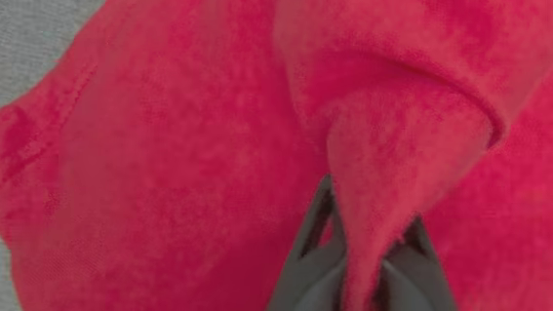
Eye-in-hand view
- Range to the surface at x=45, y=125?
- 18.9 cm
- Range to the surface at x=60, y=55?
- 19.5 cm
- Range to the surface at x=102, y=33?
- 18.5 cm
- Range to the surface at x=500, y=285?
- 18.9 cm
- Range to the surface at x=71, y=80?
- 18.7 cm
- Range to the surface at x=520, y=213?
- 18.8 cm
